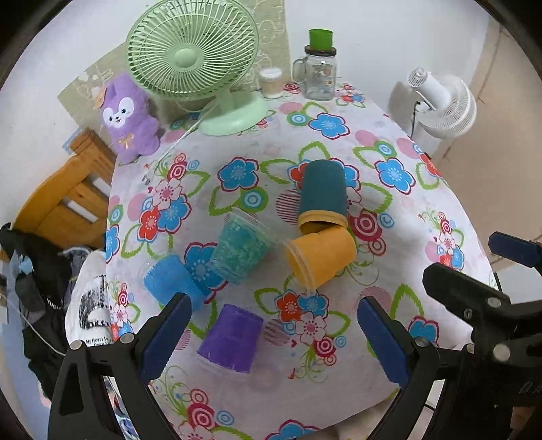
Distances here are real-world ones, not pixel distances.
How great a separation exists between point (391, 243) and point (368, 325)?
230mm

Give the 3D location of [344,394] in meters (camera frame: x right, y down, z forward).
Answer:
(0.096, 0.214, 0.209)

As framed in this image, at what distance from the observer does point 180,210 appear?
0.345m

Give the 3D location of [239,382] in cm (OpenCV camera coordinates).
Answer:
(-4.6, 20.1, 23.1)

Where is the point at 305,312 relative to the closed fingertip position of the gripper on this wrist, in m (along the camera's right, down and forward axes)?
(0.044, 0.067, 0.131)

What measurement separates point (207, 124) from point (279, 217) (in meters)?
0.290

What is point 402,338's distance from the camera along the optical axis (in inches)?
2.69

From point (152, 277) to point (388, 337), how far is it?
0.260 metres

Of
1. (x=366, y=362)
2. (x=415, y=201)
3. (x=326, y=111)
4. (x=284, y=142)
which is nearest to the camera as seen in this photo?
(x=366, y=362)

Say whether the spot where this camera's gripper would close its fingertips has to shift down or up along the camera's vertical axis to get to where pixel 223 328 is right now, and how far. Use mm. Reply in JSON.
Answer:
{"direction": "down", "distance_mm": 69}

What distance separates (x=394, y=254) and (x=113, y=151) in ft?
2.383

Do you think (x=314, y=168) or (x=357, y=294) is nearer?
(x=357, y=294)

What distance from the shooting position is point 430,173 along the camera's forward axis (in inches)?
12.69

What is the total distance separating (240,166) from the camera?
0.367m

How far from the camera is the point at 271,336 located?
0.253 meters

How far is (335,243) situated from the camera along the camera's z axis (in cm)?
23.7

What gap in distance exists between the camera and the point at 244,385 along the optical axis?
0.751ft

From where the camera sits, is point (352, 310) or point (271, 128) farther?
point (271, 128)

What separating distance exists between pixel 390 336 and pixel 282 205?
27.2cm

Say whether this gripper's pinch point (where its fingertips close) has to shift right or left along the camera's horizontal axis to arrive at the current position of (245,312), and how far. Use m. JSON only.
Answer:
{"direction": "left", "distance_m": 0.031}

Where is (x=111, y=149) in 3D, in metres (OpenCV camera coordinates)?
(-0.471, -0.252, 0.432)

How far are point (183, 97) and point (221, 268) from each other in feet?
1.000

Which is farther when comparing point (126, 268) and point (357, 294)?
point (126, 268)

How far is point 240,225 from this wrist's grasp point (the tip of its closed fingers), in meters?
0.127

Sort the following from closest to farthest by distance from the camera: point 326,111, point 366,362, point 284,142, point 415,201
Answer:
point 366,362 < point 415,201 < point 284,142 < point 326,111

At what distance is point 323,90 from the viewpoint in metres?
0.396

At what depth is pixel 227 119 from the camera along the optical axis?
1.325 ft
